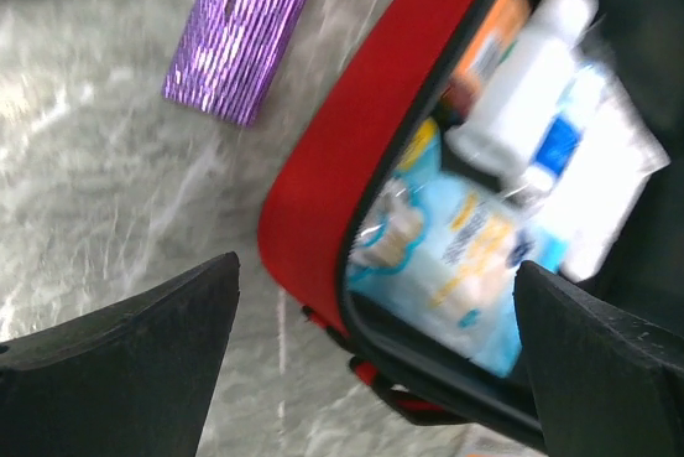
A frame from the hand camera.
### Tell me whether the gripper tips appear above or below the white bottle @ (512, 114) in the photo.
In the photo, the gripper tips are below the white bottle @ (512, 114).

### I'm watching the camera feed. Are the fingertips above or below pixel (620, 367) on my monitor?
The fingertips appear above pixel (620, 367) in the shot.

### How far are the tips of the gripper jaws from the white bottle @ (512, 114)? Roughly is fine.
The gap is 0.12 m.

